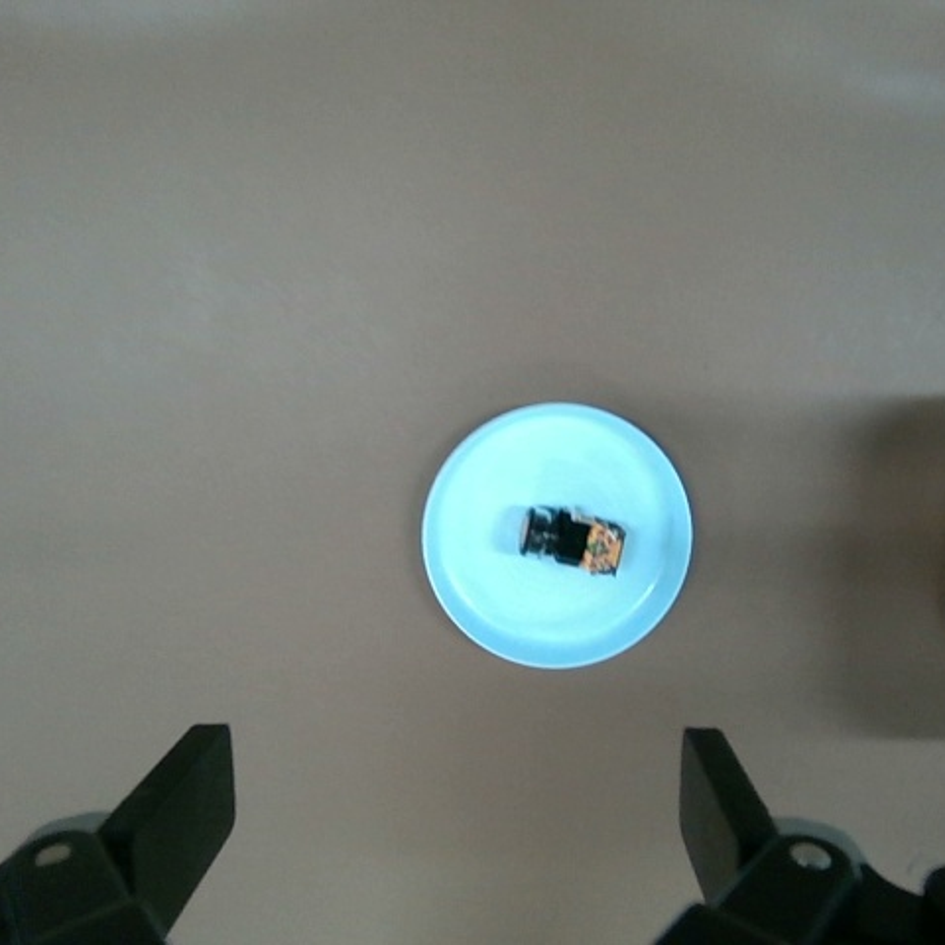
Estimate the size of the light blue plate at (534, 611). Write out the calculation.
Real size ≈ 18.8 cm
Opposite edges: (463, 441), (651, 629)
Size in pixels = √((651 − 463)² + (629 − 441)²) = 266 px
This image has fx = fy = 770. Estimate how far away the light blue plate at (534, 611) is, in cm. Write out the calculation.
Distance from the camera = focal length × real size / size in pixels = 770 × 18.8 / 266 = 54.4 cm
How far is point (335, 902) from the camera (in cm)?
58.3
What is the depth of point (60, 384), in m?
0.524
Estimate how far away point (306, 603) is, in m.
0.549
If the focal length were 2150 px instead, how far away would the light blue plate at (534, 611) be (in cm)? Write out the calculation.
Distance from the camera = focal length × real size / size in pixels = 2150 × 18.8 / 266 = 152.0 cm
